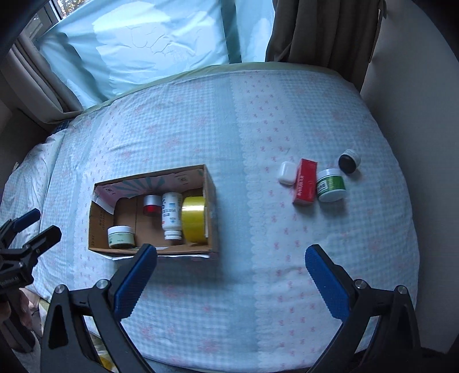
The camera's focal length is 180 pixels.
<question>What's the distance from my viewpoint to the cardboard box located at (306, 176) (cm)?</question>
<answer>37 cm</answer>
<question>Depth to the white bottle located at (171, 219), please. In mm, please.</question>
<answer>368 mm</answer>
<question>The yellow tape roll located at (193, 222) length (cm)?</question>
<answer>9 cm</answer>
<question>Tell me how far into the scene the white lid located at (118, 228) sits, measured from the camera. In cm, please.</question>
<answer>35 cm</answer>
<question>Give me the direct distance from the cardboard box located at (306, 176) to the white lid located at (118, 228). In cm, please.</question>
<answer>45 cm</answer>
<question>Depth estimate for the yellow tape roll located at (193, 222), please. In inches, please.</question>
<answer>12 in</answer>
